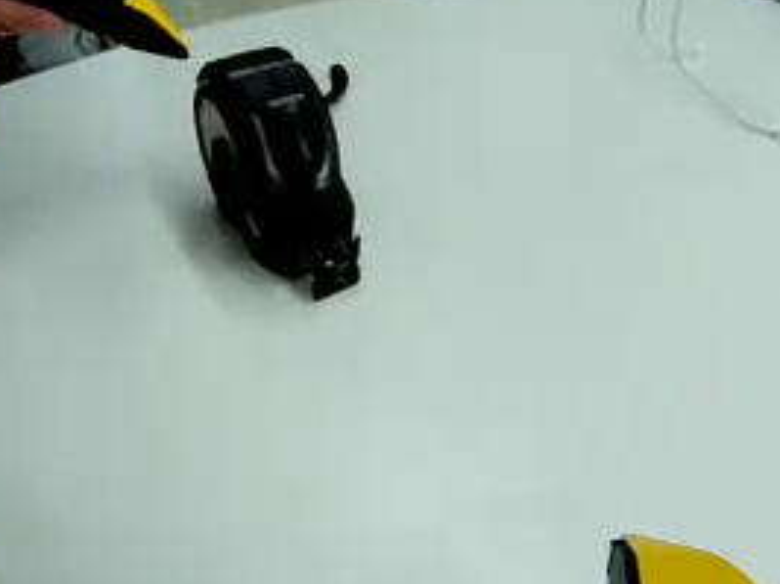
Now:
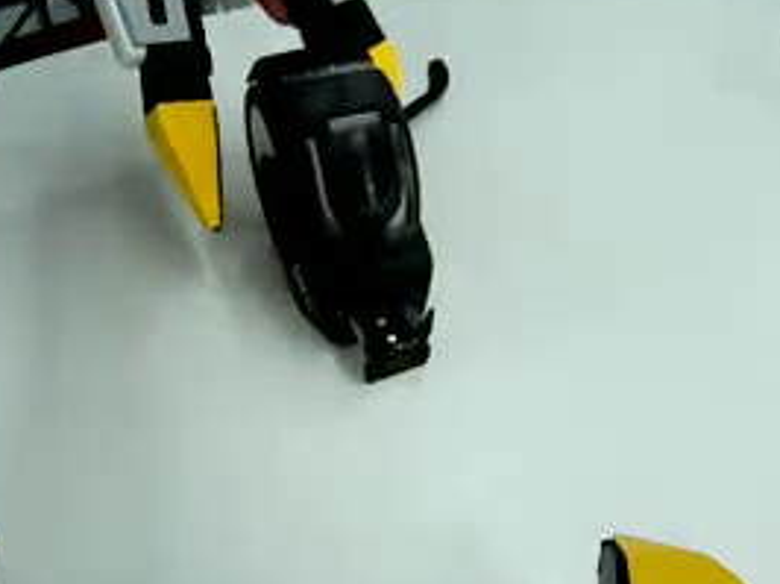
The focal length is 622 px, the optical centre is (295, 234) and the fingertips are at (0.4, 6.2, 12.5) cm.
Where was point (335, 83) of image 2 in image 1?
[268, 75]
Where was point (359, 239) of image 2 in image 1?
[298, 188]
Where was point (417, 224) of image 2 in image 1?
[339, 178]
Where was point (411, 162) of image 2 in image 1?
[332, 132]
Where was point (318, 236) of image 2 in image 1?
[265, 190]
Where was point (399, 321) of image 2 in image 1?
[333, 250]
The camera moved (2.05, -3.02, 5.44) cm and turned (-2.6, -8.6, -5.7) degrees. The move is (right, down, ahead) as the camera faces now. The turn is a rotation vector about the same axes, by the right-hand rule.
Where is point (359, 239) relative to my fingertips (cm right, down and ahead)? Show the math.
Match in image 1: (298, 188)
Lens distortion: small
Corrected for the turn = (298, 188) rotated by (2.6, 8.6, 5.7) degrees = (398, 164)
Shift in y = 164 - 239 = -75 px
Pixels from centre = 164 - 234 = -70 px
Depth = (focal length × move down - pixels from centre × move ahead) / shift = (622 × (-3.02) - (-70) × 5.44) / (-75) = (-1878.44 - (-380.8)) / (-75) = -1497.64 / (-75) = 20.0 cm
Right of the camera = (x - centre x) × depth / focal length = (359 - 295) × 20.0 / 622 = 2.1 cm
Down from the camera = (y - centre y) × depth / focal length = (239 - 234) × 20.0 / 622 = 0.2 cm
Offset = (right, down, depth) - fingertips = (2.1, 0.2, 20.0) - (0.4, 6.2, 12.5) = (1.7, -6.0, 7.5) cm
Between the fingers? no
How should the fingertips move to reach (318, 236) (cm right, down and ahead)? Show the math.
Match in image 1: (265, 190)
Lens distortion: small
Corrected for the turn = (265, 190) rotated by (2.6, 8.6, 5.7) degrees = (365, 163)
Shift in y = 163 - 236 = -73 px
Pixels from centre = 163 - 234 = -71 px
Depth = (focal length × move down - pixels from centre × move ahead) / shift = (622 × (-3.02) - (-71) × 5.44) / (-73) = (-1878.44 - (-386.24)) / (-73) = -1492.2 / (-73) = 20.4 cm
Right of the camera = (x - centre x) × depth / focal length = (318 - 295) × 20.4 / 622 = 0.8 cm
Down from the camera = (y - centre y) × depth / focal length = (236 - 234) × 20.4 / 622 = 0.1 cm
Offset = (right, down, depth) - fingertips = (0.8, 0.1, 20.4) - (0.4, 6.2, 12.5) = (0.4, -6.1, 7.9) cm
Between the fingers? no
